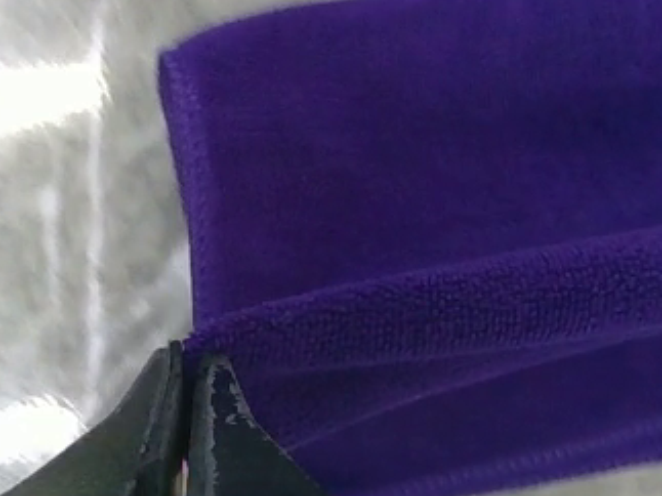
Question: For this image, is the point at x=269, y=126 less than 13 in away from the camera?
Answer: Yes.

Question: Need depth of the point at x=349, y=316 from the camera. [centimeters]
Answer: 15.4 cm.

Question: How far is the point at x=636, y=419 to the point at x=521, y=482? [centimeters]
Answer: 4.0 cm.

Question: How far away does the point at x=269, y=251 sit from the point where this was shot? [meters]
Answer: 0.227 m.

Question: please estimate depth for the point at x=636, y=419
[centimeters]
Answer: 25.7 cm.

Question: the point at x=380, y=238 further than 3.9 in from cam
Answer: Yes.

